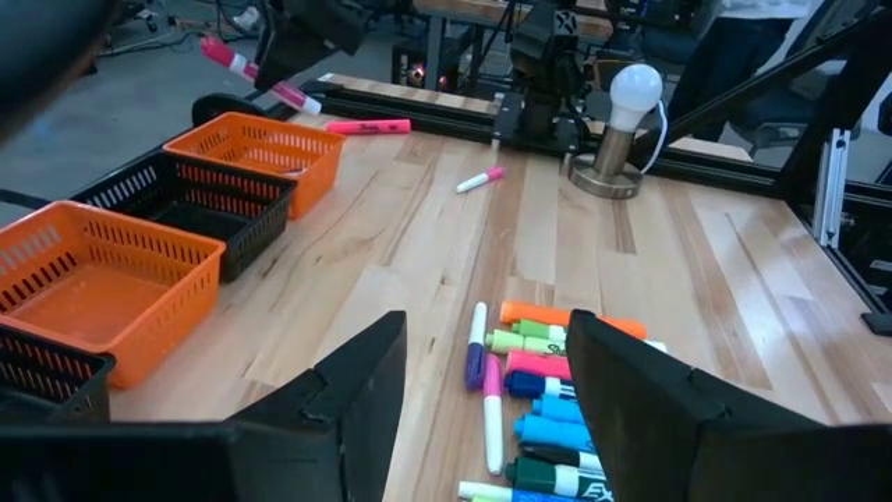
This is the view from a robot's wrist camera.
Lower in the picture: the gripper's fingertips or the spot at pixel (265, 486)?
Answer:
The spot at pixel (265, 486) is lower in the picture.
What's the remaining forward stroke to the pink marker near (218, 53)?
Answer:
34.1 cm.
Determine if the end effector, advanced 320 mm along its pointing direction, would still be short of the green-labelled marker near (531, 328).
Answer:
no
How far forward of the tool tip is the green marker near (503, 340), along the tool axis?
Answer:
Around 21.0 cm to go.
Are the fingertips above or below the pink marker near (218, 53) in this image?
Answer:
The fingertips appear below the pink marker near (218, 53) in the image.
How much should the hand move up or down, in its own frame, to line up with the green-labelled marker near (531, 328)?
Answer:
Shift 12.3 cm down.
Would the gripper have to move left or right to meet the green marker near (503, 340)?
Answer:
Right for the green marker near (503, 340).
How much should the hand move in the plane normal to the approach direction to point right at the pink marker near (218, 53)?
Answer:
Move 21.9 cm left and 8.8 cm up.
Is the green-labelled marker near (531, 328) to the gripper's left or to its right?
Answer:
Right!
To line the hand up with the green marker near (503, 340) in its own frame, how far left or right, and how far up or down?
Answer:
Go 3.1 cm right and 12.6 cm down.
